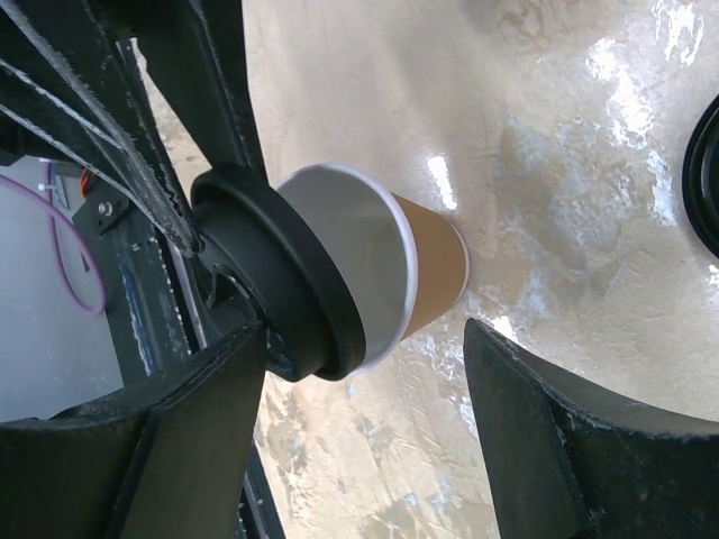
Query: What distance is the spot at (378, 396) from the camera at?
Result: ~11.0 in
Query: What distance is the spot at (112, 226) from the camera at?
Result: ~17.0 in
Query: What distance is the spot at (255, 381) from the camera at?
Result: ~5.2 in
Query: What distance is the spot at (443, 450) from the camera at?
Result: ~10.1 in
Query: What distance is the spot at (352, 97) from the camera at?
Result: ~11.1 in
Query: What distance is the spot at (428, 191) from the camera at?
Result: ~10.1 in
